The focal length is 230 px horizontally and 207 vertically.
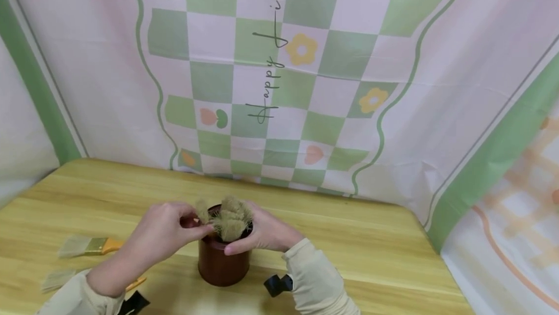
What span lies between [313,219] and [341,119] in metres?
0.294

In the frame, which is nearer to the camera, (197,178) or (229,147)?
(229,147)

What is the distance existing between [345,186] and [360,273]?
0.783ft

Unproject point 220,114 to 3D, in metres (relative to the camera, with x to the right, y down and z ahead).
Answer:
(-0.132, -0.106, 0.513)

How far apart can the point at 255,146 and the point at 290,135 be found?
93mm

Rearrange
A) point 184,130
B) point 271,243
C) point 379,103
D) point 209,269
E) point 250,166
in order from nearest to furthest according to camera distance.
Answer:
point 271,243
point 209,269
point 379,103
point 184,130
point 250,166

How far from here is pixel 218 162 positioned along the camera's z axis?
2.066 ft

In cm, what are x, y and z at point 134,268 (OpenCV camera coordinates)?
(-16.0, 13.7, 25.1)

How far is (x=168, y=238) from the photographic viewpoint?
28.0 cm

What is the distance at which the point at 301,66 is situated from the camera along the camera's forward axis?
460 millimetres

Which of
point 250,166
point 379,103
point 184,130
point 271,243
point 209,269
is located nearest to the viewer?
point 271,243

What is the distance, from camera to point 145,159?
661 mm

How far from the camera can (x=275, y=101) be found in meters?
0.512

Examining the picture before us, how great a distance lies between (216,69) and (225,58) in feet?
0.095

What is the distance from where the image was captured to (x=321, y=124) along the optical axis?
1.770 ft

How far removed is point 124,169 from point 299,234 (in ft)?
1.847

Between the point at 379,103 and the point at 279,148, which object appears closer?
the point at 379,103

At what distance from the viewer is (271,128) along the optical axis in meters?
0.549

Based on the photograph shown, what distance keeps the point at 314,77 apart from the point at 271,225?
12.64 inches

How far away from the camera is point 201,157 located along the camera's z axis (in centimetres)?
62.3

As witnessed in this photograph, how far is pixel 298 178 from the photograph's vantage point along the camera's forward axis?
0.655 m

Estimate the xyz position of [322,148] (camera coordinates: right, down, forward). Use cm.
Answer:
(10.6, -2.3, 58.8)

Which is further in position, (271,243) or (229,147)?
(229,147)
